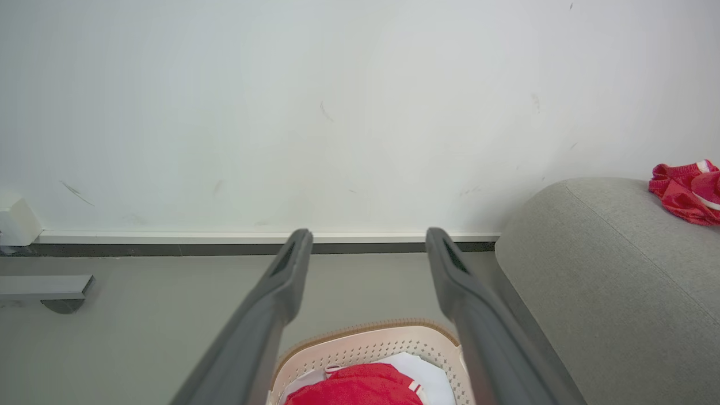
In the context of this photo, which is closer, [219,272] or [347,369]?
[347,369]

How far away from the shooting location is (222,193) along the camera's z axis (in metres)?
0.589

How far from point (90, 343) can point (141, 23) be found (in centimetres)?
55.1

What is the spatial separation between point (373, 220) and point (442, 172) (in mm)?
201

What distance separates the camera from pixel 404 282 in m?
0.702

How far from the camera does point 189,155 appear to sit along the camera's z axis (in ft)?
1.737

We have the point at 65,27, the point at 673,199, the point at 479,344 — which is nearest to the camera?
the point at 479,344

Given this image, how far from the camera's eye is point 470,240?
79.2 cm

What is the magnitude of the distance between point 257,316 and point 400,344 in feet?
1.502

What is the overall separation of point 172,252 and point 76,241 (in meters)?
0.186

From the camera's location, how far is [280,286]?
79mm

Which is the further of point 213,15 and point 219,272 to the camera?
point 219,272

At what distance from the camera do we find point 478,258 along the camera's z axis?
2.629 feet

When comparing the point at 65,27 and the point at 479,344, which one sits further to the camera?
the point at 65,27

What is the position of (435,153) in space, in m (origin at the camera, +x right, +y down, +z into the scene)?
(0.164, -0.106, 0.614)

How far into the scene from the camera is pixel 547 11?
18.79 inches

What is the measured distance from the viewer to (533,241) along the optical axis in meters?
0.552

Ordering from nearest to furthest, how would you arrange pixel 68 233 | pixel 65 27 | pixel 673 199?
pixel 65 27, pixel 673 199, pixel 68 233

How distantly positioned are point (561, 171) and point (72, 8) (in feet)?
3.250

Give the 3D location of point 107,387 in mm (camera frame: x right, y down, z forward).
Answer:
(-418, 307, 431)

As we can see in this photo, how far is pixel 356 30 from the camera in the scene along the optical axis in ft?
1.492

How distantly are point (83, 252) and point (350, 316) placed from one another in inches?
24.23

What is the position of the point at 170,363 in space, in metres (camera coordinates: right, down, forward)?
(-0.336, 0.287, 0.475)
